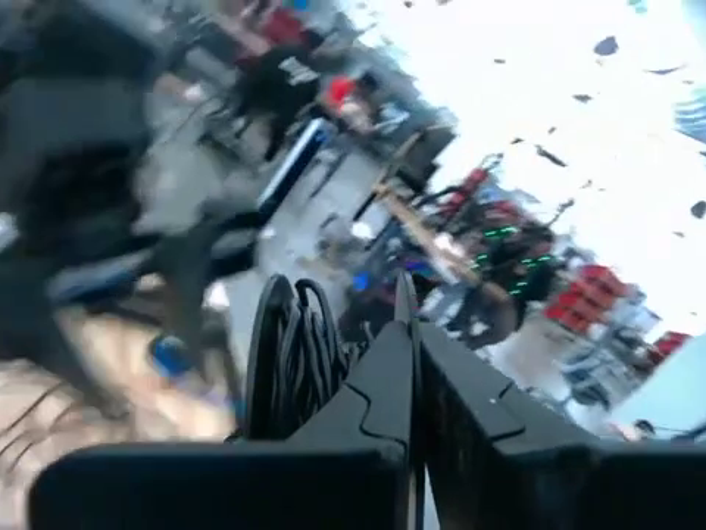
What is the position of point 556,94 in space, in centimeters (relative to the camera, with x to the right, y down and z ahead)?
(165.8, -138.3, 379.0)

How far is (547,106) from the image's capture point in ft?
12.61

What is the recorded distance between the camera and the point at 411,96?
13.951 ft

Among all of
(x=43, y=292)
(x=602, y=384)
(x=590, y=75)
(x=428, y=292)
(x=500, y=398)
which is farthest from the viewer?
(x=602, y=384)

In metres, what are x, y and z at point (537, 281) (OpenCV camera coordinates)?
(1.429, 0.129, 3.631)

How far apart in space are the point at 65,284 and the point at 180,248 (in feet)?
0.18

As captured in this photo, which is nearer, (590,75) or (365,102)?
(590,75)

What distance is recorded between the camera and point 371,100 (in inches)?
169.89

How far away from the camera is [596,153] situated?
12.469 ft

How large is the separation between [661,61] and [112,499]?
4.30 metres

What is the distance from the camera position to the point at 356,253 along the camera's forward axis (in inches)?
154.50

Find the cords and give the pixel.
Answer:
(289, 354)

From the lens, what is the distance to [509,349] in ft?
14.17

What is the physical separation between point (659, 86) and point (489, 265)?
1873 millimetres

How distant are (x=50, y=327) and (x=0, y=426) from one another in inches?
13.29

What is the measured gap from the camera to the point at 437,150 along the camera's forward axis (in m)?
3.83

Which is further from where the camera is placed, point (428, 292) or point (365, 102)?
point (365, 102)

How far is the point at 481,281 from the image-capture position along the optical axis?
3.25m
